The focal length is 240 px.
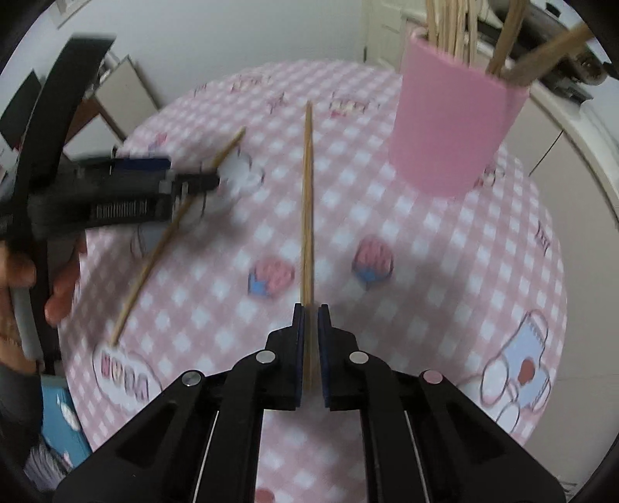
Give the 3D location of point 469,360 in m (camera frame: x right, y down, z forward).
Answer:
(0.104, 0.069, 0.117)

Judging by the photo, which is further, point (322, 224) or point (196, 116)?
point (196, 116)

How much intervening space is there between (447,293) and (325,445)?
0.122 m

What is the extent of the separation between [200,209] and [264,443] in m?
0.177

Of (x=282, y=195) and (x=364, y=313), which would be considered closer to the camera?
(x=364, y=313)

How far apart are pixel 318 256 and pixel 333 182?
0.060 meters

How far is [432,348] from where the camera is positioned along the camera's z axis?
0.124 m

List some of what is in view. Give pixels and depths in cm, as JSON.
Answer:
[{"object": "pink cup", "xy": [452, 124], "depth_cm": 10.1}, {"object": "wooden chopstick", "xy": [307, 201], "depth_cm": 17.0}]

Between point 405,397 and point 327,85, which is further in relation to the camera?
point 327,85

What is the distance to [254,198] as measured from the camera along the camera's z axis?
0.176 metres

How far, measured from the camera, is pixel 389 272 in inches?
5.71

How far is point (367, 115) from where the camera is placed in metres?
0.203

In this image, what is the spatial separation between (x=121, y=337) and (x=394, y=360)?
204 millimetres

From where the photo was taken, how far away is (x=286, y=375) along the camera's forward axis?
0.074 metres

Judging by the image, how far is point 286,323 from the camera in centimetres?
13.9

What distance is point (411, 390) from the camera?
2.58 inches

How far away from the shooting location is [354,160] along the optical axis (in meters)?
0.181

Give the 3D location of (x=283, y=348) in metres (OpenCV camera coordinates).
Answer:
(-0.009, 0.037, 0.087)
